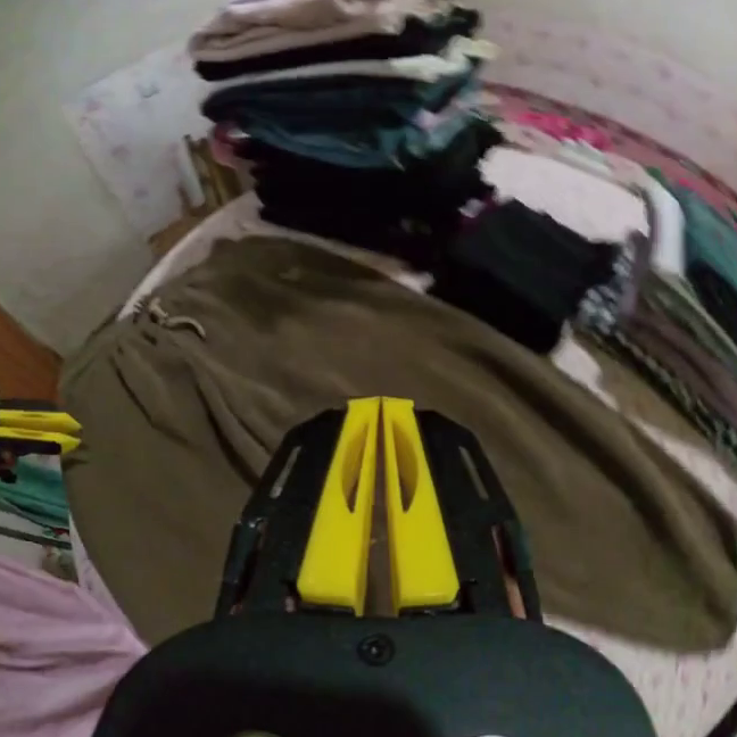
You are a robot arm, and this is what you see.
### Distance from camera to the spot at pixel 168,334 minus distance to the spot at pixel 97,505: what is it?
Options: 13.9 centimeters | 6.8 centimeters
13.9 centimeters

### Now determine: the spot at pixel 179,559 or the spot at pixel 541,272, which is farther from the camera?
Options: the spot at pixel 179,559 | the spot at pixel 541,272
the spot at pixel 541,272

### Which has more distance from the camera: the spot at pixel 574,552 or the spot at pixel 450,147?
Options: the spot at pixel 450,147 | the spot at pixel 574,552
the spot at pixel 450,147

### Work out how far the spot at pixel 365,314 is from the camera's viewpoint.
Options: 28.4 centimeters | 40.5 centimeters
40.5 centimeters

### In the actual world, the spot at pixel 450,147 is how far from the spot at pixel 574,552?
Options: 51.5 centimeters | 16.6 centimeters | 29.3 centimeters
51.5 centimeters

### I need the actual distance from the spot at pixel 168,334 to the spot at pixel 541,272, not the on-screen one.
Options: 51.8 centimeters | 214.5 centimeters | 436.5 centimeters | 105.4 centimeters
51.8 centimeters

